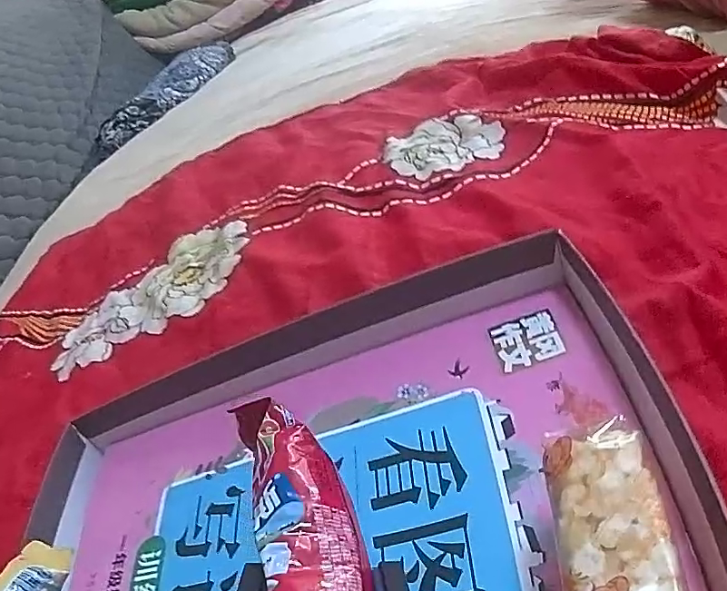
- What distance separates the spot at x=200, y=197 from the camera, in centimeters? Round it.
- The camera is 55 centimeters from the spot at x=200, y=197.
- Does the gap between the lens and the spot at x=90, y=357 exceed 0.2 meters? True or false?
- True
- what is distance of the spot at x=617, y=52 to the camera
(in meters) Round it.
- It's about 0.39 meters away.
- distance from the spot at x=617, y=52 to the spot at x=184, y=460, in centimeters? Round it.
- Straight line: 43 centimeters.
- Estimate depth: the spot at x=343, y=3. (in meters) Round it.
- Depth: 1.34 meters.
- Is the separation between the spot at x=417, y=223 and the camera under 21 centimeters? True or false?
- False
